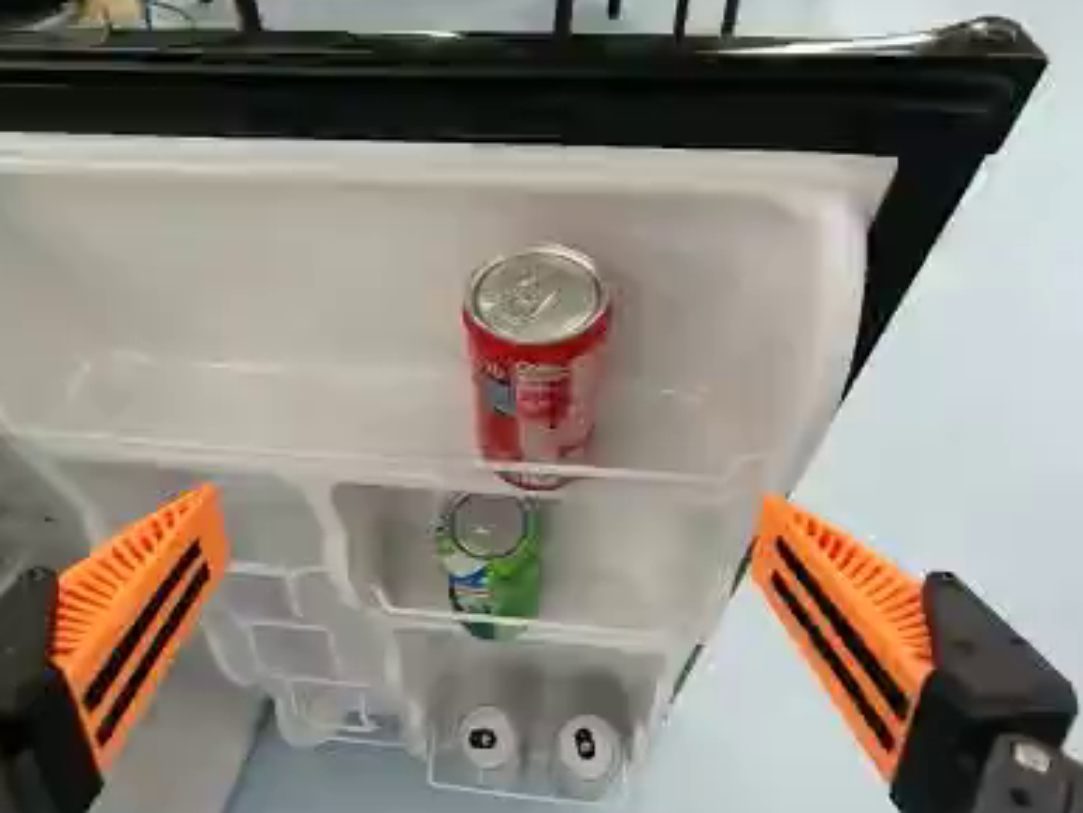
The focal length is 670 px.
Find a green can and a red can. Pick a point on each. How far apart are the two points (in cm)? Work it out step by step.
Green can: at (489, 567), depth ≈ 37.7 cm
Red can: at (537, 360), depth ≈ 23.7 cm
Gap across the image ≈ 11.8 cm
Depth gap = 37.7 − 23.7 = 14.0 cm
Distance = √(gap across the image² + depth gap²) = √(11.8² + 14.0²) = 18.3 cm
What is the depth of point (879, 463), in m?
1.020
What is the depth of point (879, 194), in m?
0.240
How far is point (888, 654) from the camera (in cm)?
12.3
